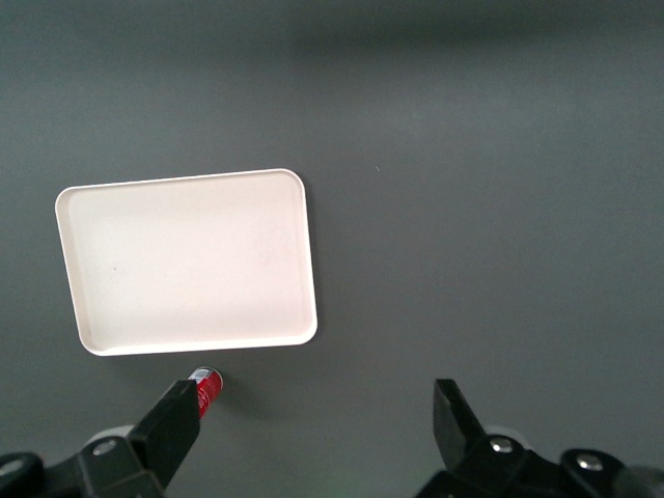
So which is further, pixel (421, 417) or pixel (550, 48)? Return JSON.
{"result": "pixel (421, 417)"}
Quick check: how far is the tray near (187, 260) from the bottle near (206, 386) in inches? Return JSON.
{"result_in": 7.6}
The tray near (187, 260) — depth in inches? Return JSON.
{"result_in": 24.0}
What distance separates the bottle near (206, 386) from the camera in inches? Return JSON.
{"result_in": 23.7}
quick check: pixel (349, 476) or pixel (646, 104) closer to cam? Return JSON.
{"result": "pixel (646, 104)"}
Pixel (99, 424) is how far from pixel (550, 48) in inches? Return JSON.
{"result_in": 35.6}
Estimate how far from the lens pixel (631, 343) is. I need it in inches. Return JSON.
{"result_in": 24.2}
Find the real distance, not the image one, between pixel (646, 104) and pixel (421, 417). I need it in inches. Return JSON.
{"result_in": 22.4}
